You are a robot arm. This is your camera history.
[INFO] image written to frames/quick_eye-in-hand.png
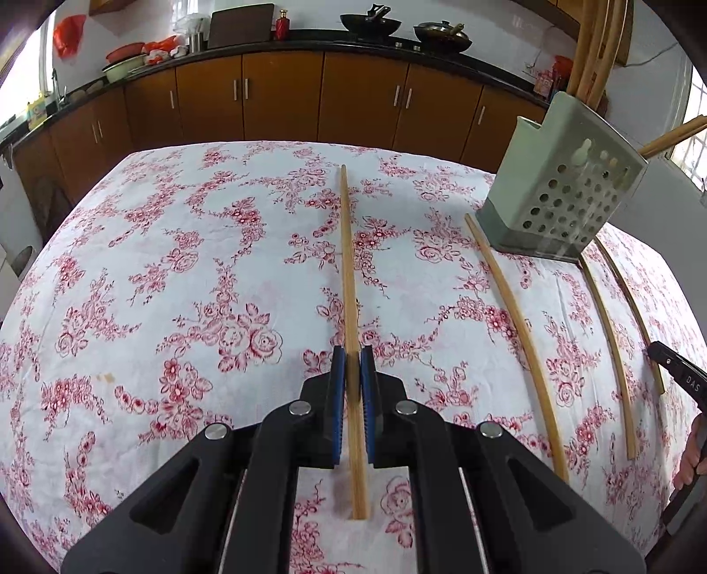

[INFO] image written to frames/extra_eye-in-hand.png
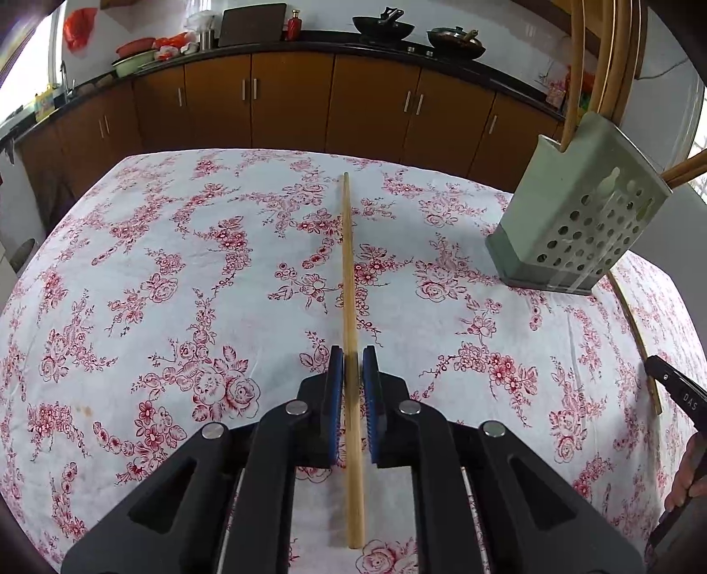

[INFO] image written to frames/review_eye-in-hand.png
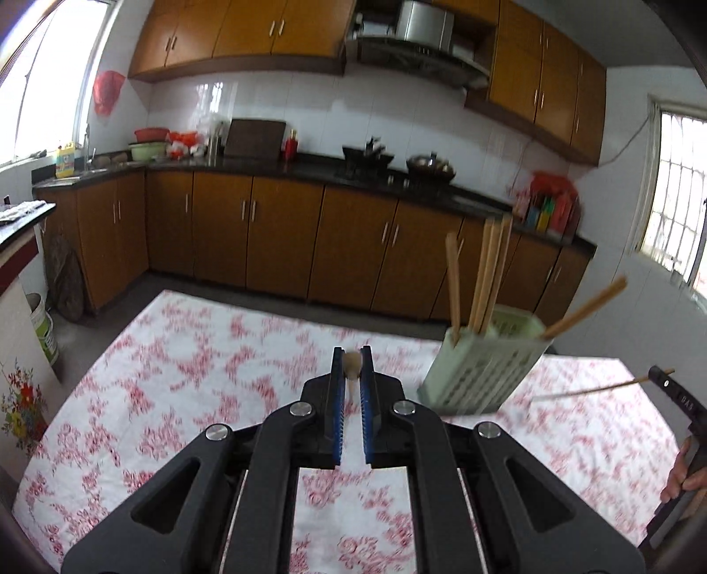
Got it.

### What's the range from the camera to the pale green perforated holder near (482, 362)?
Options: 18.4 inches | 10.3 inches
10.3 inches

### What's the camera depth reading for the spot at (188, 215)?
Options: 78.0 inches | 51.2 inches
51.2 inches

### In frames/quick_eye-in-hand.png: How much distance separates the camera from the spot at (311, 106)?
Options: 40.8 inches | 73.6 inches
40.8 inches

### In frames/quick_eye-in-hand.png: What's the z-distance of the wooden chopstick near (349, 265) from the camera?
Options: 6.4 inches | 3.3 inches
6.4 inches

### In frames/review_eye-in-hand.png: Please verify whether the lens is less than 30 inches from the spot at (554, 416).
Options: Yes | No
Yes

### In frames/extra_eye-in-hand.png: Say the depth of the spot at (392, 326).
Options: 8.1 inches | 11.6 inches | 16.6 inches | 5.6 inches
5.6 inches

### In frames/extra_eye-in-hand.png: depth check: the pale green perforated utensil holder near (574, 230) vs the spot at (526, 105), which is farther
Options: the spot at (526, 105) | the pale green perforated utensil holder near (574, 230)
the spot at (526, 105)

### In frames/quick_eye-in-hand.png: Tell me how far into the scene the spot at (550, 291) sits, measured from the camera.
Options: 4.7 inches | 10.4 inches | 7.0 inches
7.0 inches

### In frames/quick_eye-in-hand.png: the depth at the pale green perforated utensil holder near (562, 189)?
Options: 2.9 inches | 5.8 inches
5.8 inches

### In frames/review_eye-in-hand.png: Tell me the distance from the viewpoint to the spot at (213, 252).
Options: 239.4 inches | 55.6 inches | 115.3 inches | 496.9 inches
55.6 inches

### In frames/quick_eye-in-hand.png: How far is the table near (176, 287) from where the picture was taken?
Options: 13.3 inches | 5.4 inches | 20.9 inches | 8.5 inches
5.4 inches

